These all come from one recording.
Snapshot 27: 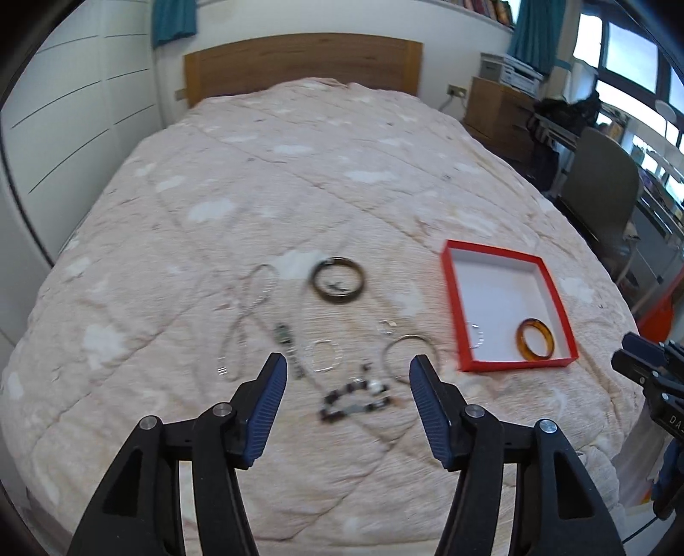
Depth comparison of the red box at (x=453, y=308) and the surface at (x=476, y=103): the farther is the surface at (x=476, y=103).
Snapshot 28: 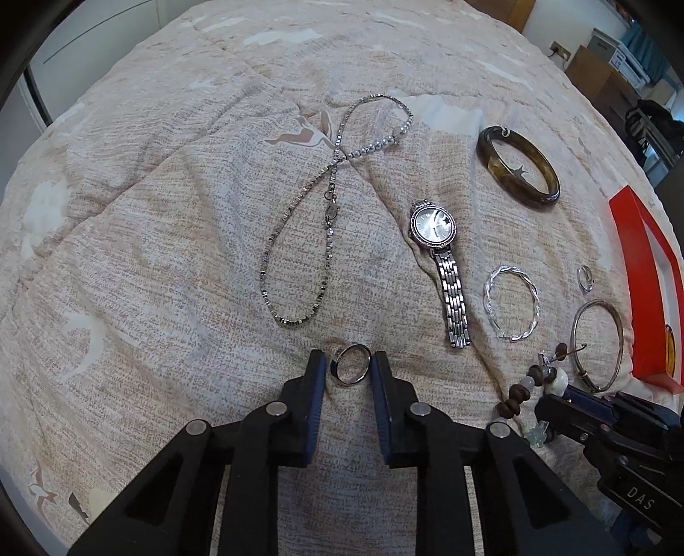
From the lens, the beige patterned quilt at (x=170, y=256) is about 99 mm away.
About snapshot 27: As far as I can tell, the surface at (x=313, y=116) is 908 mm from the camera.
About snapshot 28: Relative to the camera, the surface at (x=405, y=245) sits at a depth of 116 mm.
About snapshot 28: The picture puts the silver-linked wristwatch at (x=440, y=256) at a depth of 117 mm.
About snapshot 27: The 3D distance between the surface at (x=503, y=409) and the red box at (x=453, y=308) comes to 151 mm.
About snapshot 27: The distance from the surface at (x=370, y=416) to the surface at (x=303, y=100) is 1310 mm.
